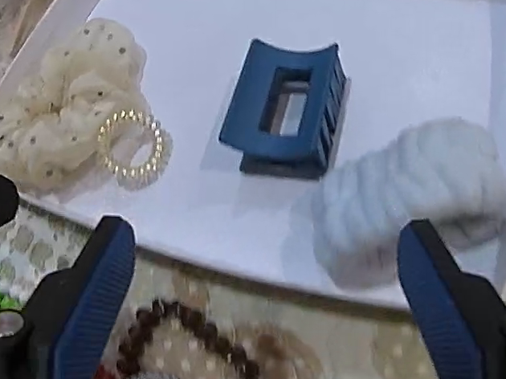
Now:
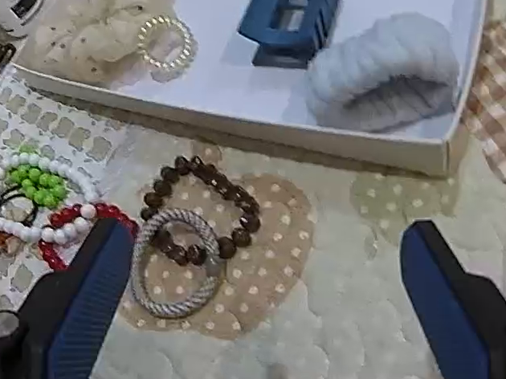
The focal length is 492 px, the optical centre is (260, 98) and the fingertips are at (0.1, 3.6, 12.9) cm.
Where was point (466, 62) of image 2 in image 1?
out of view
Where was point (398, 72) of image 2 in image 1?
[437, 217]
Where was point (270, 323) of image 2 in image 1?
out of view
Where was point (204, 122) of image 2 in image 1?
[186, 259]
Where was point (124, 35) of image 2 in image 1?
[82, 132]
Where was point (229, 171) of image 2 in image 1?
[220, 316]
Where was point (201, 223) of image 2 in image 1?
out of view
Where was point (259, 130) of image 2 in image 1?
[255, 281]
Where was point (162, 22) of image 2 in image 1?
[126, 116]
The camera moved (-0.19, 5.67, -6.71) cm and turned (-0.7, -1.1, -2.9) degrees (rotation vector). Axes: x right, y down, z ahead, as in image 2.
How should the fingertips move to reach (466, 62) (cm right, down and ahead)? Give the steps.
Same point in image 1: out of view, so can't triangulate
Estimated depth: about 26.3 cm
Right of the camera: about 11.7 cm
Down from the camera: about -2.1 cm
From the fingertips = (right, down, depth) - fingertips = (11.7, -2.1, 26.3) - (0.1, 3.6, 12.9) = (11.6, -5.7, 13.4) cm
Between the fingers? no
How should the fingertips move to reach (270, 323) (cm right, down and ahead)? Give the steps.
Same point in image 1: out of view, so can't triangulate
Estimated depth: about 22.2 cm
Right of the camera: about 0.5 cm
Down from the camera: about 11.0 cm
From the fingertips = (right, down, depth) - fingertips = (0.5, 11.0, 22.2) - (0.1, 3.6, 12.9) = (0.4, 7.4, 9.3) cm
Between the fingers? no
